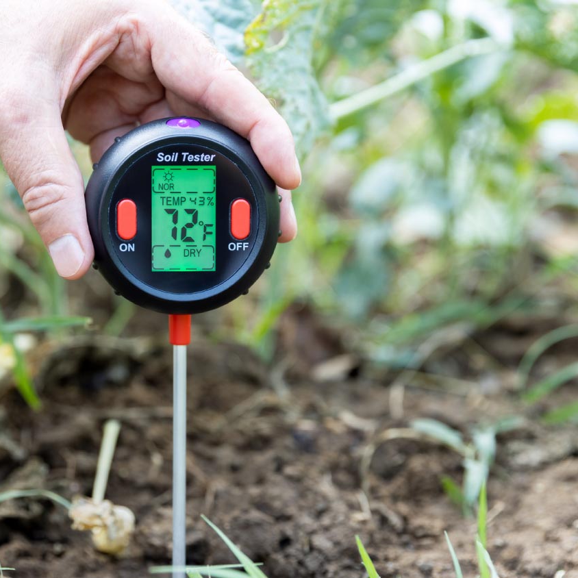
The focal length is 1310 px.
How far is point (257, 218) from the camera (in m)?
0.47
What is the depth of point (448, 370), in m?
0.74
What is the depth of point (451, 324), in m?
0.77
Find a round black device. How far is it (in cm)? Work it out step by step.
Position in the image: (182, 215)
Edge pixels: (159, 120), (203, 311)
Size in pixels = √((203 - 159)² + (311 - 120)²) = 196 px
Real size ≈ 7.1 cm
Distance from the camera = focal length · real size / size in pixels = 1310 · 7.1 / 196 = 47.5 cm
